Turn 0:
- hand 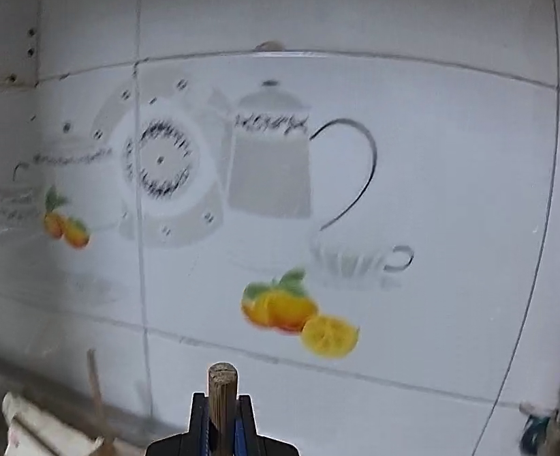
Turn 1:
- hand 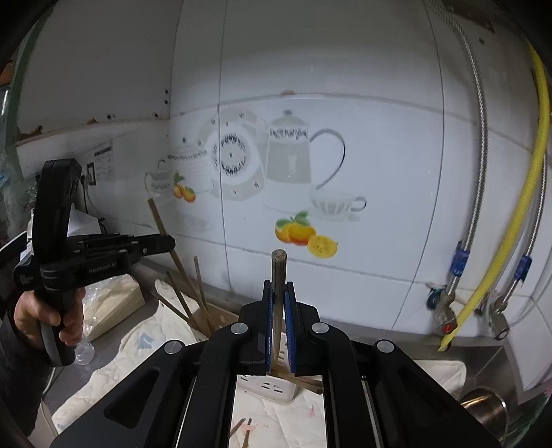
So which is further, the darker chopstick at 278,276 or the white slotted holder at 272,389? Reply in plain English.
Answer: It would be the white slotted holder.
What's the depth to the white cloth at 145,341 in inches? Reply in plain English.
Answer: That's 14.8 inches.
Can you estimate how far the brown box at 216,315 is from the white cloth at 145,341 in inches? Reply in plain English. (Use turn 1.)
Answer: Looks like 8.9 inches.
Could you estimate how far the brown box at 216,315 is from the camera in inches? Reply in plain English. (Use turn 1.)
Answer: The depth is 13.6 inches.
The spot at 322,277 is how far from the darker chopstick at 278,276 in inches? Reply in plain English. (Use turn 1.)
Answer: Roughly 9.4 inches in a straight line.
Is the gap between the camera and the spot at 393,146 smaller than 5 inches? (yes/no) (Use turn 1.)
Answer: no
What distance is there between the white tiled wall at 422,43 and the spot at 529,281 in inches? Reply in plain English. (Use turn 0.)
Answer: Roughly 7.3 inches in a straight line.
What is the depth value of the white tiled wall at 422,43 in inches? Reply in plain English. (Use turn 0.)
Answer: The camera is 10.4 inches from the white tiled wall at 422,43.
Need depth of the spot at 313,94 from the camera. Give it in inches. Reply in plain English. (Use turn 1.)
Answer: That's 9.2 inches.
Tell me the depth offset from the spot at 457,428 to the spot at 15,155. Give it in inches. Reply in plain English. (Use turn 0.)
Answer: By about 2.8 inches.
